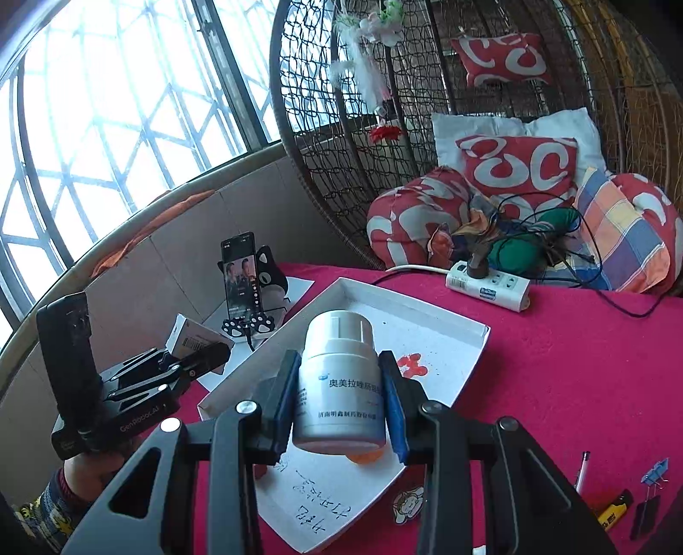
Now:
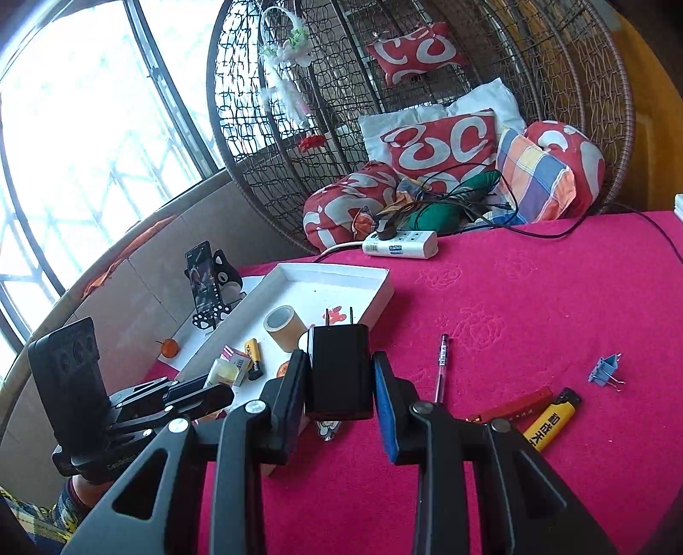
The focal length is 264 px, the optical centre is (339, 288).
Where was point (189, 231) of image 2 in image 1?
[227, 211]
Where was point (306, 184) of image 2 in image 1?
[369, 178]
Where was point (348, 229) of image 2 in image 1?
[423, 247]
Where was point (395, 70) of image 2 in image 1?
[478, 72]
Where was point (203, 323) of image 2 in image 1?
[235, 331]
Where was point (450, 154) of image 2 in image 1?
[528, 178]
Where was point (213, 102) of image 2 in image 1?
[277, 66]
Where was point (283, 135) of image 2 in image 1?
[349, 118]
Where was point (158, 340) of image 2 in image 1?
hidden
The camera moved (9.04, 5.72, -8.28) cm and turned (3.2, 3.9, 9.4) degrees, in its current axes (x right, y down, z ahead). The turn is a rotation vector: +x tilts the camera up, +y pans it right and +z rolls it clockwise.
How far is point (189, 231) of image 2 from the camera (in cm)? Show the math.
Same point in image 1: (227, 211)
Lens distortion: too large to triangulate
Estimated depth ≈ 63.3 cm
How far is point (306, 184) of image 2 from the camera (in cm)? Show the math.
Same point in image 1: (369, 178)
Lens distortion: too large to triangulate
Estimated depth ≈ 74.8 cm
